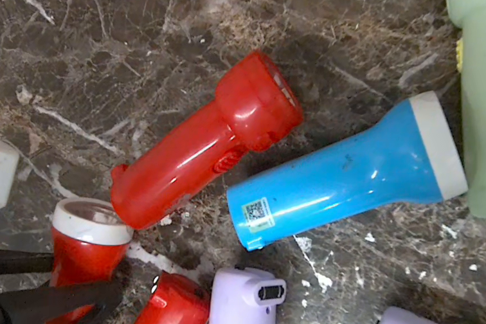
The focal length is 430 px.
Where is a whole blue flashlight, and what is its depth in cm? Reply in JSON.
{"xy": [344, 173], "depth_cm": 20.8}
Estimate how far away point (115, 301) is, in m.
0.273
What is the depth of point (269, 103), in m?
0.217
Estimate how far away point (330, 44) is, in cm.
25.0
